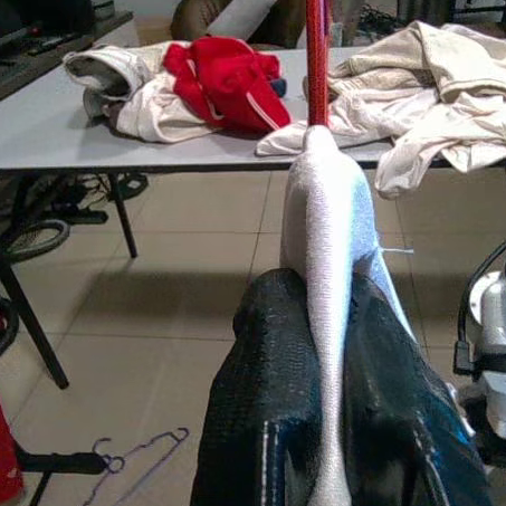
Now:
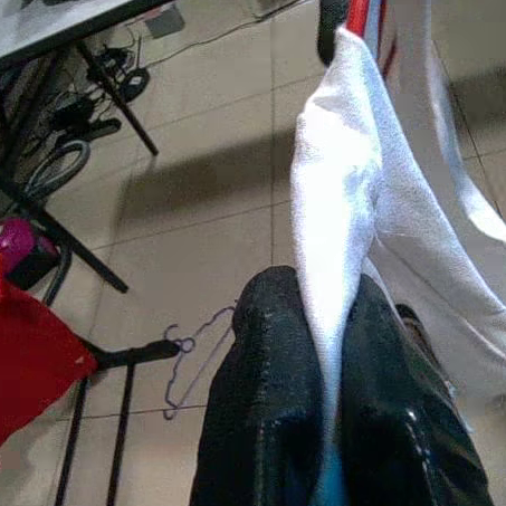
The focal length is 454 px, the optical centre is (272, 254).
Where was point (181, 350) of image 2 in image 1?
[107, 468]
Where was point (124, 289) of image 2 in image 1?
[64, 385]
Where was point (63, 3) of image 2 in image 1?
[128, 140]
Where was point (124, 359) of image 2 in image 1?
[43, 464]
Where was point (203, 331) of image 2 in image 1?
[137, 453]
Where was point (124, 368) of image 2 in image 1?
[39, 475]
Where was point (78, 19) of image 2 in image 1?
[142, 161]
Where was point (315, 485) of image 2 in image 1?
on the gripper
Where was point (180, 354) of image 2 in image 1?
[105, 473]
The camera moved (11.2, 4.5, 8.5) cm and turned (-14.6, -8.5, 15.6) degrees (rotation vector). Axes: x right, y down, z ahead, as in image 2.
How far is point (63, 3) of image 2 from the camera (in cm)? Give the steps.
Same point in image 1: (128, 140)
Lens distortion: small
Corrected for the turn = (128, 140) rotated by (14.6, 8.5, -15.6) degrees = (147, 53)
Shift in x = 147 - 63 = 84 px
Pixels from centre = 147 - 272 = -125 px
Depth = (focal length × move right - pixels from centre × move ahead) / shift = (454 × 11.2 - (-125) × 8.5) / 84 = (5084.8 - (-1062.5)) / 84 = 6147.3 / 84 = 73.2 cm
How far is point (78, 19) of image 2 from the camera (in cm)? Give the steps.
Same point in image 1: (142, 161)
Lens distortion: small
Corrected for the turn = (142, 161) rotated by (14.6, 8.5, -15.6) degrees = (168, 71)
Shift in x = 168 - 78 = 90 px
Pixels from centre = 168 - 272 = -104 px
Depth = (focal length × move right - pixels from centre × move ahead) / shift = (454 × 11.2 - (-104) × 8.5) / 90 = (5084.8 - (-884)) / 90 = 5968.8 / 90 = 66.3 cm
